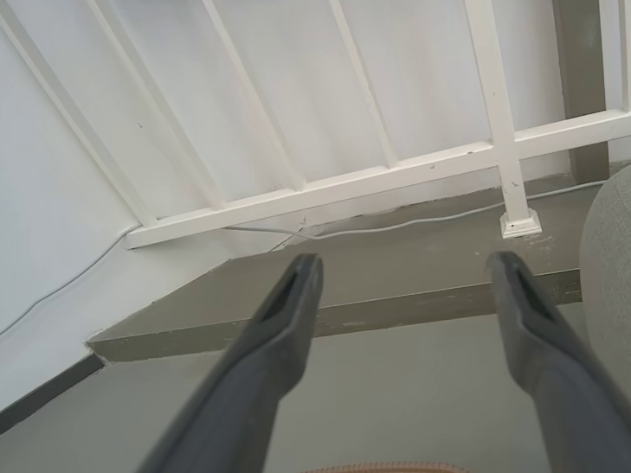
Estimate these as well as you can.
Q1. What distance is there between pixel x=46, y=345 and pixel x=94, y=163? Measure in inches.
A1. Straight-line distance, pixel x=46, y=345 to pixel x=94, y=163: 16.8 in.

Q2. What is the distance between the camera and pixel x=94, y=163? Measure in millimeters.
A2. From the viewpoint of this photo, pixel x=94, y=163 is 964 mm away.

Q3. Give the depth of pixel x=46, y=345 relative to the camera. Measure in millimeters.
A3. The camera sees pixel x=46, y=345 at a depth of 1041 mm.

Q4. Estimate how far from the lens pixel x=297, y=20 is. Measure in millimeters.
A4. The z-distance from the camera to pixel x=297, y=20 is 897 mm.

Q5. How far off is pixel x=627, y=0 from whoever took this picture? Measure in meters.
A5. The range from the camera to pixel x=627, y=0 is 0.506 m.

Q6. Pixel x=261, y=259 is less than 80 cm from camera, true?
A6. No.

